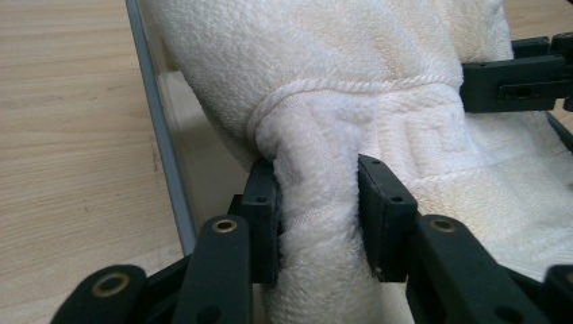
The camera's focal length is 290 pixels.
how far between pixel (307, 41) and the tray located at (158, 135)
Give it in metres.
0.06 metres
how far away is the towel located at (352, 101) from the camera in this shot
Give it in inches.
4 inches
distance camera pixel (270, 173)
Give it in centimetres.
9 centimetres
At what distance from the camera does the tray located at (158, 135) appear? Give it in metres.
0.10 metres
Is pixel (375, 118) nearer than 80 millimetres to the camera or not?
no
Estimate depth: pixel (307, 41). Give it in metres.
0.09 metres
